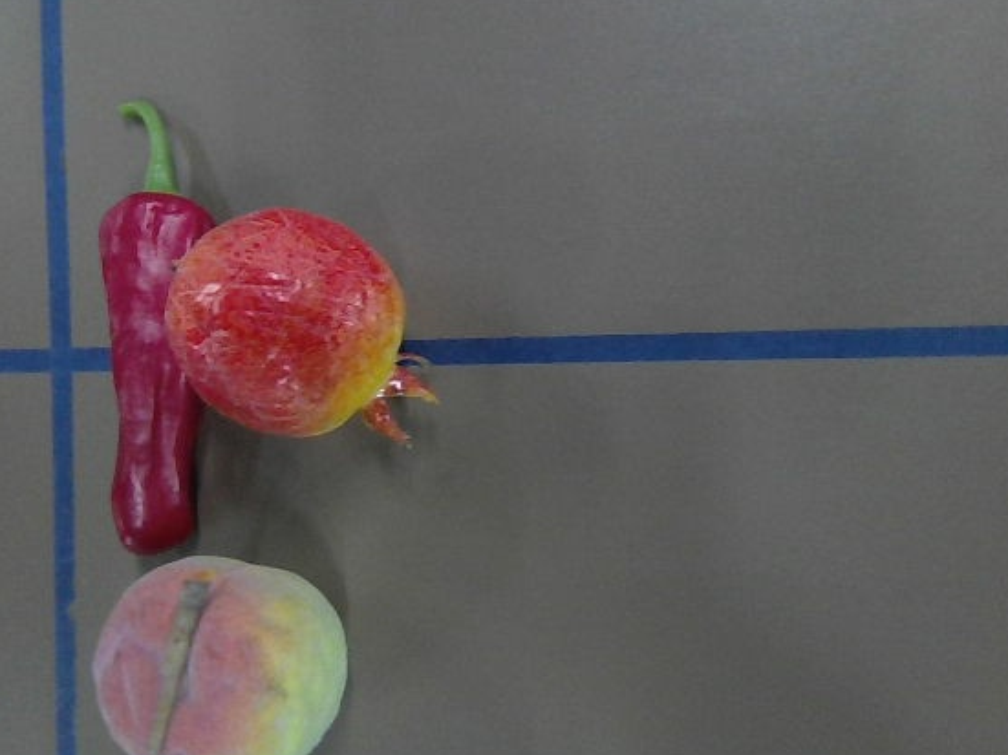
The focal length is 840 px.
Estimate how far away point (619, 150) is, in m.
0.31
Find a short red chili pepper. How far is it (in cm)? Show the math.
Pixel: (147, 231)
Endpoints: (135, 551), (163, 127)
Size in pixels = √((163 - 135)² + (551 - 127)²) = 425 px
Actual size ≈ 17.0 cm
Depth = focal length × actual size / size in pixels = 840 × 17.0 / 425 = 33.6 cm
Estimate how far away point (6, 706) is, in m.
0.36
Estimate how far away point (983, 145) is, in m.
0.28
